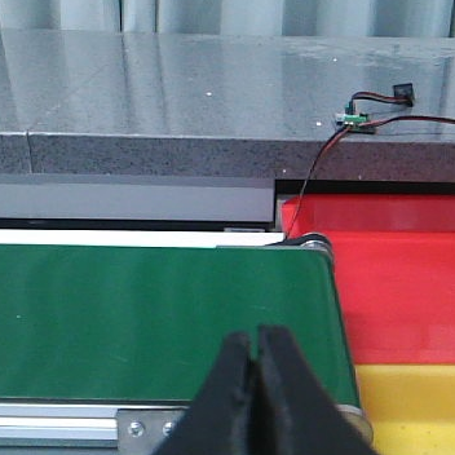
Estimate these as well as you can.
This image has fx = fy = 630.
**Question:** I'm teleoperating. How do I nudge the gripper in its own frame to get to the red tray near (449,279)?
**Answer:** Right 15.8 cm, down 17.1 cm and forward 37.6 cm

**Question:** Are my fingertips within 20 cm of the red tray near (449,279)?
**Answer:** No

